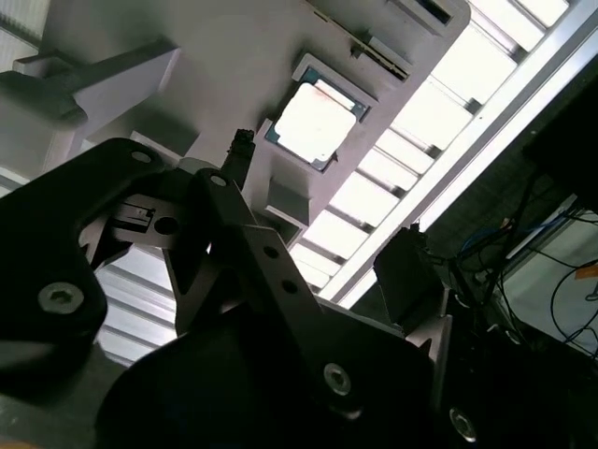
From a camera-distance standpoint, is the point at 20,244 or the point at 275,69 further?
the point at 275,69

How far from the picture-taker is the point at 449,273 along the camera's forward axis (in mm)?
1293

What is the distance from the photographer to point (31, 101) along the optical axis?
0.115 meters

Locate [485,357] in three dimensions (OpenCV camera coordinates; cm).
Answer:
(4.7, 3.4, 9.3)

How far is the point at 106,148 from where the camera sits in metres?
0.098

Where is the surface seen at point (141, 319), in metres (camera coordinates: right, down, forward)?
(-0.157, 0.097, 0.372)

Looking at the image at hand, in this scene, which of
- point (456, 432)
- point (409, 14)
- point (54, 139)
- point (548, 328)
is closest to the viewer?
point (456, 432)

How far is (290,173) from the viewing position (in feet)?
0.907

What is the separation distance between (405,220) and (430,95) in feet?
0.329

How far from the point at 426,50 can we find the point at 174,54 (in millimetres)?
158

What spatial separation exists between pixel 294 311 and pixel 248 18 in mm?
208

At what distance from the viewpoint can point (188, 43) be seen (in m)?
0.231

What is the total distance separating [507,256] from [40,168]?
118.7 cm

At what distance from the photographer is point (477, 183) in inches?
47.78

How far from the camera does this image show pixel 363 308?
58.92 inches

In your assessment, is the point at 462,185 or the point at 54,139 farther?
the point at 462,185

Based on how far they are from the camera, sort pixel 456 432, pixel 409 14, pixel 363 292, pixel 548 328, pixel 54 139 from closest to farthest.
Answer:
pixel 456 432 → pixel 54 139 → pixel 409 14 → pixel 363 292 → pixel 548 328

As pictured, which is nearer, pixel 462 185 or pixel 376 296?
pixel 462 185

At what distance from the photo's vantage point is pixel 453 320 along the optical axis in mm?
103

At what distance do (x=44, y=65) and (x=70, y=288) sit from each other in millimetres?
221

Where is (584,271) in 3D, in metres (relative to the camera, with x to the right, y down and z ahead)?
(0.943, 0.161, 1.203)

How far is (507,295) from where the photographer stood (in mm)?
1286

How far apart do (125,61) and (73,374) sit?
0.163m
